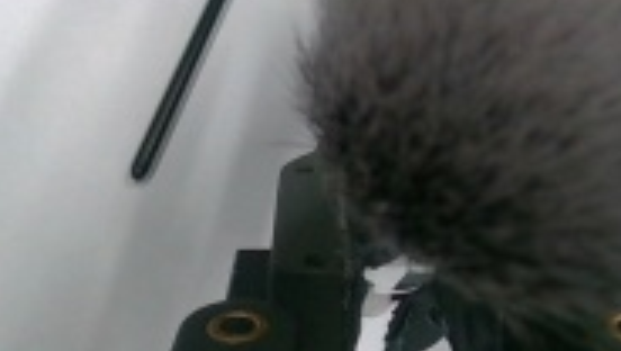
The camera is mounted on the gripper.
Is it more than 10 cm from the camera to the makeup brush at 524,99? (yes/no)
no

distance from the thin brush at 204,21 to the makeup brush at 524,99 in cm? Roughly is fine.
22

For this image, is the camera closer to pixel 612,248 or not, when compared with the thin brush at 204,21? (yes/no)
yes

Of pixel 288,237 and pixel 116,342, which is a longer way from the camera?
pixel 116,342

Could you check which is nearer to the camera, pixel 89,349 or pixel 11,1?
pixel 89,349

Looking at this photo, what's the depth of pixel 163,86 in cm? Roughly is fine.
26

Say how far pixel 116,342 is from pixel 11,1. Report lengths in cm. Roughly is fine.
13

